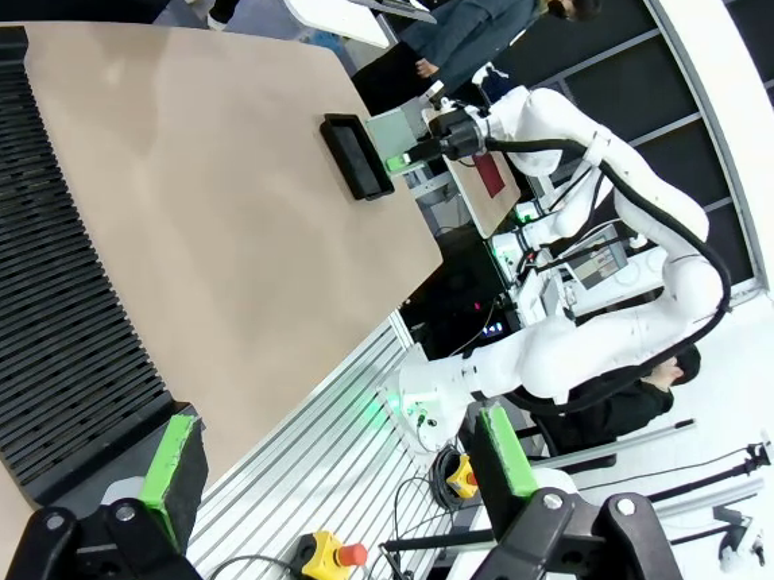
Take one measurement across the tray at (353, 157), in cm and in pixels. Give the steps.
Physical span ≈ 18.9 cm
Edge pixels: (334, 114), (376, 197)
Span in the image = √((376 - 334)² + (197 - 114)²) = 93 px
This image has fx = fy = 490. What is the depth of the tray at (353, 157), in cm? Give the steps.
Distance from the camera = focal length × physical span / span in the image = 490 × 18.9 / 93 = 99.6 cm
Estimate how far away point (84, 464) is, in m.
0.353
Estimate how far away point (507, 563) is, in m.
0.079
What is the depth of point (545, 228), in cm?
191.1
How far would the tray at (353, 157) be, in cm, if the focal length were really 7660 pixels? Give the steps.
Distance from the camera = focal length × physical span / span in the image = 7660 × 18.9 / 93 = 1556.7 cm
